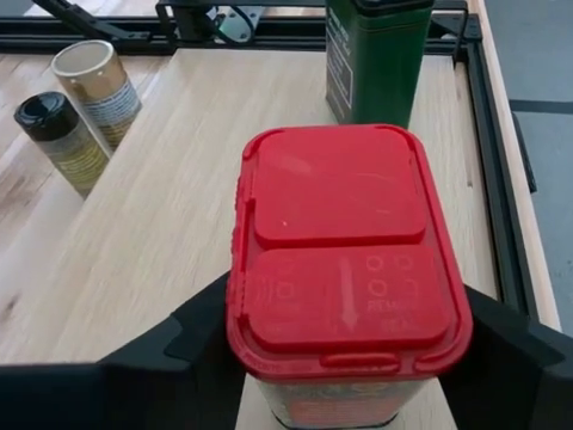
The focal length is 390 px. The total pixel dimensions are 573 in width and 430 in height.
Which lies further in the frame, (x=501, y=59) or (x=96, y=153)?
(x=501, y=59)

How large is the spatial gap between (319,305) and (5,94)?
0.64 metres

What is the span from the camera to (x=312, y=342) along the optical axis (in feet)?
0.23

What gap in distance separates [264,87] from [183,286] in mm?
143

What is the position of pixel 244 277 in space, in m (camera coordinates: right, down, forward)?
(-0.009, 0.013, 0.080)

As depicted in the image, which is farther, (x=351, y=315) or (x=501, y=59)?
(x=501, y=59)

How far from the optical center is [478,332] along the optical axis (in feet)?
0.24

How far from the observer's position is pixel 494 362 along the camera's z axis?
0.07 metres

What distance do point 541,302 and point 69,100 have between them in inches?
17.56

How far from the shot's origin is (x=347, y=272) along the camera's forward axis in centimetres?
7.8

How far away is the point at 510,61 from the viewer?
5.366ft

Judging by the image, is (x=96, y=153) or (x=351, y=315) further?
(x=96, y=153)

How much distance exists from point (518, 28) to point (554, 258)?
4.166 feet

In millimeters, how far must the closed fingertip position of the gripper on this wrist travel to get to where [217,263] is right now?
84

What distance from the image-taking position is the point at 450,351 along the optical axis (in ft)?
0.23

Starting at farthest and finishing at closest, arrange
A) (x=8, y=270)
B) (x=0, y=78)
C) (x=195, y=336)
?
(x=0, y=78), (x=8, y=270), (x=195, y=336)

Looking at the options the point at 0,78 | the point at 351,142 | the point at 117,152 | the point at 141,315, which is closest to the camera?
the point at 351,142

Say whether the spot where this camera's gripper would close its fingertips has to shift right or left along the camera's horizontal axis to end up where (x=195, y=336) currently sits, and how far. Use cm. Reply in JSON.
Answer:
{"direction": "left", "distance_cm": 3.0}

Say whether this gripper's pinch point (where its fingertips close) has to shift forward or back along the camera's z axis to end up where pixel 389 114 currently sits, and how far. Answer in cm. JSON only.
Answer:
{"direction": "forward", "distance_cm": 7.7}

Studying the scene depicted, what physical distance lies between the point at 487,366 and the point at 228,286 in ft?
0.17

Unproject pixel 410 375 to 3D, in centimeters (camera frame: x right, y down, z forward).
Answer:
(2.2, 2.9, 6.9)

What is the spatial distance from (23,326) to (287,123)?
0.17 metres

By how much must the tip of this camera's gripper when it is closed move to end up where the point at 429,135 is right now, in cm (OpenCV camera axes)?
(6.4, -6.3, 10.3)

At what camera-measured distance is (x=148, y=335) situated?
0.07 meters

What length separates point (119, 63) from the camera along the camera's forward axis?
377 millimetres

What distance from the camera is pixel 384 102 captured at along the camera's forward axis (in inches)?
7.06

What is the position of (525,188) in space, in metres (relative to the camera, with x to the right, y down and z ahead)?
(0.223, -0.025, 0.350)
